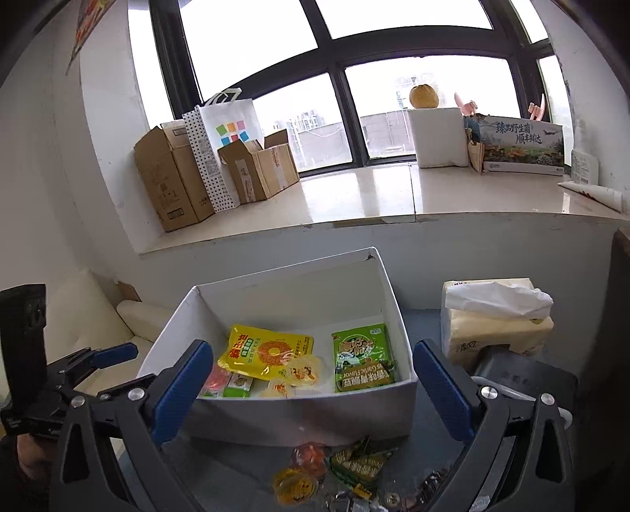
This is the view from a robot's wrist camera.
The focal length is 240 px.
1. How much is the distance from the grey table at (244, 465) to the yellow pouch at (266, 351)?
16.5 centimetres.
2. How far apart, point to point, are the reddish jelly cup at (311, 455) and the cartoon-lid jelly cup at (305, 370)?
12.5 centimetres.
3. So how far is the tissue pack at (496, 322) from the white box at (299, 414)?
21.0 centimetres.
